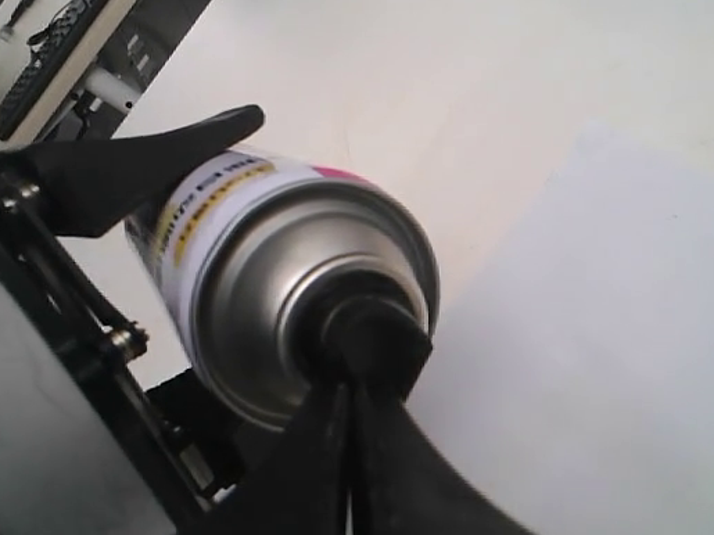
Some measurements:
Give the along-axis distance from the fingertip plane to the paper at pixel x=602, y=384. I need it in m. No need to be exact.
0.13 metres
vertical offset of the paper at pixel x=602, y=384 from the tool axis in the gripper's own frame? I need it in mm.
Down 60 millimetres
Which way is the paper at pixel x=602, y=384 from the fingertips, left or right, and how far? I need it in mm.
Right 102 millimetres
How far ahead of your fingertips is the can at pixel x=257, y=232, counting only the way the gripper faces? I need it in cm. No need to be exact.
4 centimetres
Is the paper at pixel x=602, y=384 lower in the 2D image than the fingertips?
No
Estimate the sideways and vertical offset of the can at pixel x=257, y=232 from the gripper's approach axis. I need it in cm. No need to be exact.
Left 2 centimetres and up 3 centimetres
